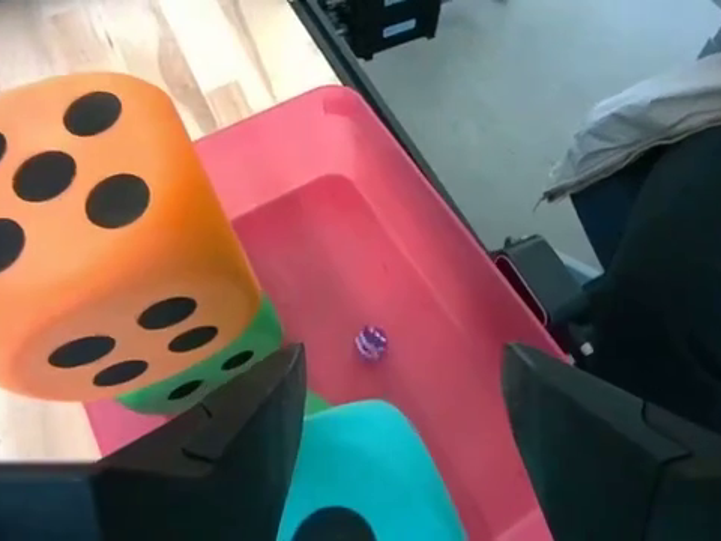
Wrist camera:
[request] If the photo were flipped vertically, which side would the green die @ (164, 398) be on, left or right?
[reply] left
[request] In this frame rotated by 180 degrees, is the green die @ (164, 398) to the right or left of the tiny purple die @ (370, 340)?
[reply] right
